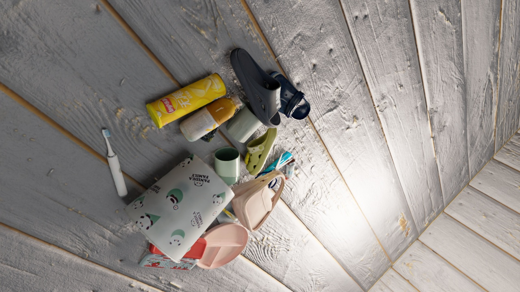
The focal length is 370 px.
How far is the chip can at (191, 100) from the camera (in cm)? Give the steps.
Edges: (150, 117), (223, 81)
Physical size across the view ≈ 22.0 cm
Apparent size = sqrt((223 - 150)^2 + (117 - 81)^2) = 81 px
Distance = focal length * physical size / apparent size = 370 * 22.0 / 81 = 100.5 cm
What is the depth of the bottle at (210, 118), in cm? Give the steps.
Edges: (183, 135), (239, 99)
Physical size across the view ≈ 19.2 cm
Apparent size = sqrt((239 - 183)^2 + (135 - 99)^2) = 67 px
Distance = focal length * physical size / apparent size = 370 * 19.2 / 67 = 106.0 cm
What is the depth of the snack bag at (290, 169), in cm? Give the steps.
Edges: (291, 159), (289, 179)
Physical size across the view ≈ 7.7 cm
Apparent size = sqrt((291 - 289)^2 + (179 - 159)^2) = 20 px
Distance = focal length * physical size / apparent size = 370 * 7.7 / 20 = 142.4 cm
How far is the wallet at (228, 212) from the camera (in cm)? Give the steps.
Edges: (216, 219), (237, 219)
Physical size across the view ≈ 7.8 cm
Apparent size = 237 - 216 = 21 px
Distance = focal length * physical size / apparent size = 370 * 7.8 / 21 = 137.4 cm
